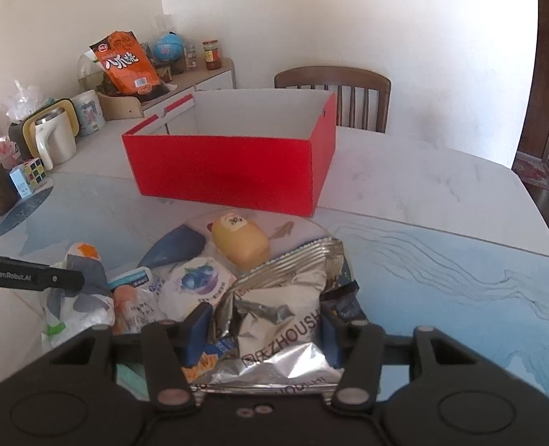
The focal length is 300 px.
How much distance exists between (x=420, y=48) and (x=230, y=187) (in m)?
1.01

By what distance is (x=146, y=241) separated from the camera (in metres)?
0.37

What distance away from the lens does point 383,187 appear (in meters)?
0.43

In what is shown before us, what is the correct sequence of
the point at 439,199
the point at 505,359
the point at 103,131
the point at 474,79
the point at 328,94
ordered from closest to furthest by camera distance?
the point at 505,359
the point at 439,199
the point at 328,94
the point at 103,131
the point at 474,79

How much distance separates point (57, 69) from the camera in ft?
2.47

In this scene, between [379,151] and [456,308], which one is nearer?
[456,308]

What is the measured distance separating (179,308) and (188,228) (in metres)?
0.16

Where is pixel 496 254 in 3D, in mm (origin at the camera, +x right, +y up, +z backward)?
(284, -36, -311)

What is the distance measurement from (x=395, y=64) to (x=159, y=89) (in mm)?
865

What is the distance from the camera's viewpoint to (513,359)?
20.3cm

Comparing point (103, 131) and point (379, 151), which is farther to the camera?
point (103, 131)

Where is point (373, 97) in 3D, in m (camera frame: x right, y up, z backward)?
(0.391, 0.498, -1.081)

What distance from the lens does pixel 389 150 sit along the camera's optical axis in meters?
0.53

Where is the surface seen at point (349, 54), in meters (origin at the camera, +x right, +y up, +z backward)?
(0.297, 0.667, -1.042)

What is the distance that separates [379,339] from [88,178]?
24.92 inches

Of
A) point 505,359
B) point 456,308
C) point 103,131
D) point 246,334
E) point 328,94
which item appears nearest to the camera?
point 246,334

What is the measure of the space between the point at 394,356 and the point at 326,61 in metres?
1.24

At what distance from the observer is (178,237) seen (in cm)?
37.5

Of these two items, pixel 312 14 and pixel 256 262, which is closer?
pixel 256 262

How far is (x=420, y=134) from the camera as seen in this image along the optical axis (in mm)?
1133

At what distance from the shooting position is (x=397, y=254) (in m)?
0.33

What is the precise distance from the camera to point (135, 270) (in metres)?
0.30

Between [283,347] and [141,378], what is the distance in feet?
0.59
